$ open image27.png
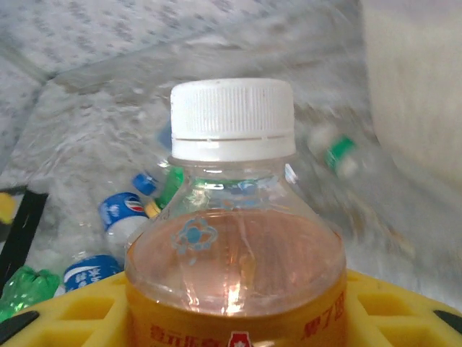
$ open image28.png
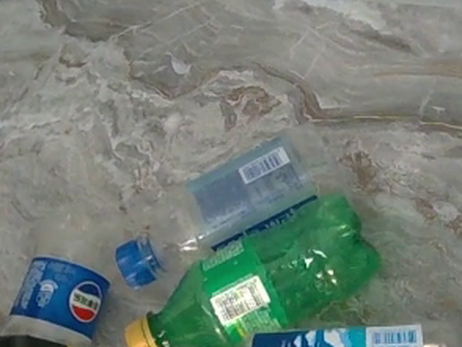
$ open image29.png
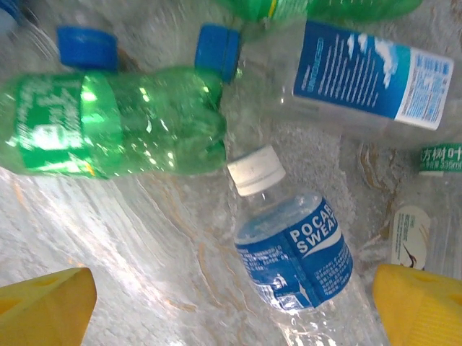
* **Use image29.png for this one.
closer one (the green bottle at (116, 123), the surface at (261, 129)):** the green bottle at (116, 123)
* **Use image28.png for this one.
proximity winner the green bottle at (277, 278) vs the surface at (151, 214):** the green bottle at (277, 278)
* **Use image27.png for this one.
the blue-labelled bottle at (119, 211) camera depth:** 35cm
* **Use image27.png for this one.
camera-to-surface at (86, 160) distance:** 51cm
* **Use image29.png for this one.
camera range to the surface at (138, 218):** 20cm
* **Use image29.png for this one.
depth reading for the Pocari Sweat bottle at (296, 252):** 15cm
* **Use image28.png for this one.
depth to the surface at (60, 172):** 55cm
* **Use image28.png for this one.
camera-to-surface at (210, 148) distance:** 51cm
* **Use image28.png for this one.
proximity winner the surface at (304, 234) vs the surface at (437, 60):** the surface at (304, 234)
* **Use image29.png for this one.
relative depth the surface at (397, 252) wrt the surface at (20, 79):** 8cm
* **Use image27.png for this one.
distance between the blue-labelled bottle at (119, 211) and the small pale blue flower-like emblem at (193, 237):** 31cm
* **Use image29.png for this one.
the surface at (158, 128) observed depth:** 14cm
